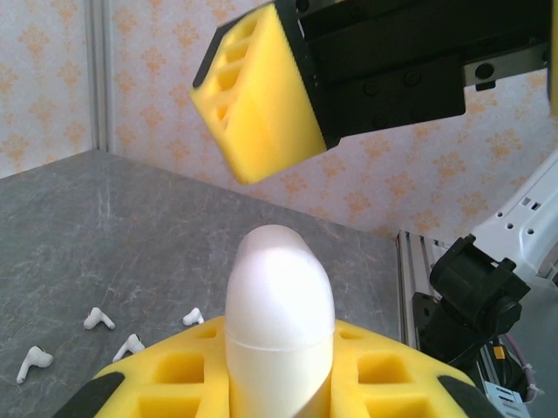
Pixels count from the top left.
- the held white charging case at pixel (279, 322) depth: 0.06 m
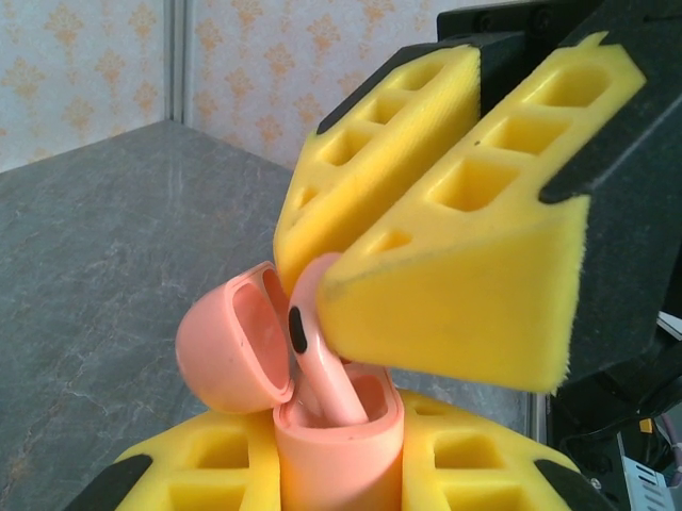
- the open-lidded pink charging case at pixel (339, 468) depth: 0.06 m
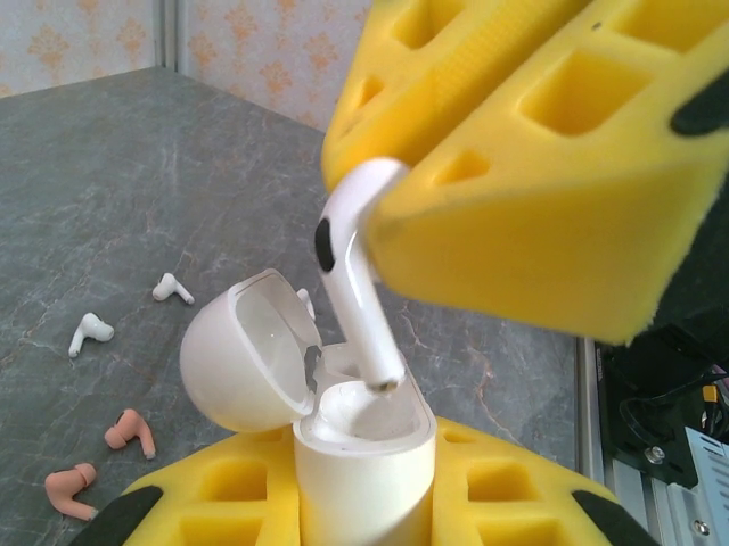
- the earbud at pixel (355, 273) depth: 0.06 m
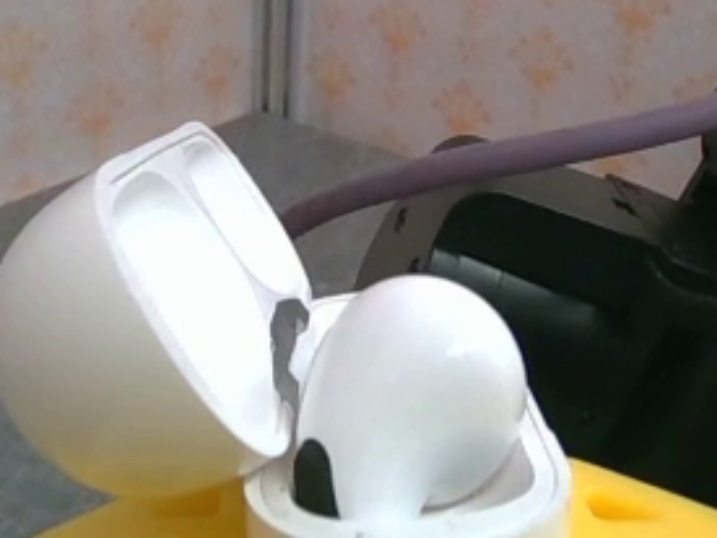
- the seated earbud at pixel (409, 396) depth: 0.07 m
